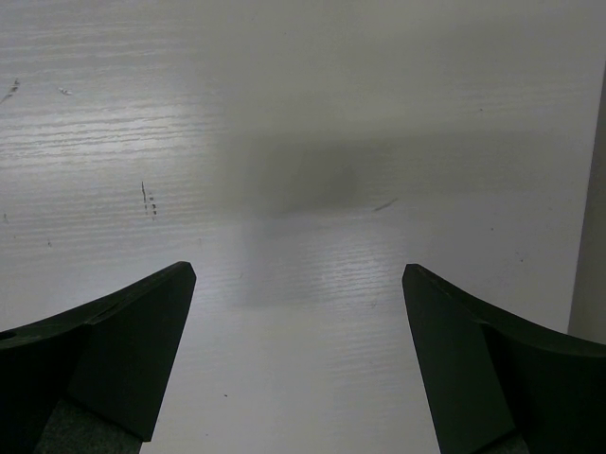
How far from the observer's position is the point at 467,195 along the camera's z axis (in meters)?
0.196

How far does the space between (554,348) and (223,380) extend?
7.60 inches

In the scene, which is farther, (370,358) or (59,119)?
(370,358)

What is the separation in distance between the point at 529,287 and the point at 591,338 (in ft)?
0.216

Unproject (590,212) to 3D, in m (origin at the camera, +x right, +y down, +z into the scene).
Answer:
(0.155, -0.007, 0.204)

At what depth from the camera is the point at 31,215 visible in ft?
0.601

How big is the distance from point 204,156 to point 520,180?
0.163 m

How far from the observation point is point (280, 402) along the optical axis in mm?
227

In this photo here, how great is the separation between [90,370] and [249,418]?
172 millimetres

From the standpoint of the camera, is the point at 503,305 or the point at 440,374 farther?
the point at 503,305

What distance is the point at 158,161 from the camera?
0.590 feet

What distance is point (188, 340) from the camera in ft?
0.690

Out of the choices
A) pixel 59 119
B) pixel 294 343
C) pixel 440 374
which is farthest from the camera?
pixel 294 343

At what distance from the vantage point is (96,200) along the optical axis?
0.183 meters

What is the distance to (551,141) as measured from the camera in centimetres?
19.0

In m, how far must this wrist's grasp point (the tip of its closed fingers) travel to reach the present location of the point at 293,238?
0.049

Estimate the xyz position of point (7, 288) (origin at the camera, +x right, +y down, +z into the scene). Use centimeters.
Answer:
(-16.0, 3.4, 19.4)

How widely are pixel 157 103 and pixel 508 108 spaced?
171 mm

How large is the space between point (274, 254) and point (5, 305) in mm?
146

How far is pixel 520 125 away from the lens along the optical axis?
18.7 cm

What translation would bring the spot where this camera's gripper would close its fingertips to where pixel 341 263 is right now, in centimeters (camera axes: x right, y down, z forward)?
(2.2, 0.2, 5.3)

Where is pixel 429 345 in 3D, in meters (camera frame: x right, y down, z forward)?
(0.038, 0.039, 0.118)

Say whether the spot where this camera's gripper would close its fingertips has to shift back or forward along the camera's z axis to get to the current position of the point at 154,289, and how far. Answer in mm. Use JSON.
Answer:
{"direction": "back", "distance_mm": 34}

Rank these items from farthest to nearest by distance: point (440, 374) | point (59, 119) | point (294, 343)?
point (294, 343)
point (59, 119)
point (440, 374)

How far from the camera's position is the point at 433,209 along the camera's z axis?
19.7 centimetres

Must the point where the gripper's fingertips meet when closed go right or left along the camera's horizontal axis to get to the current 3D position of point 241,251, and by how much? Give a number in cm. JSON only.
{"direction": "left", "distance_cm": 3.1}

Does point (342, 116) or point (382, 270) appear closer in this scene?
point (342, 116)
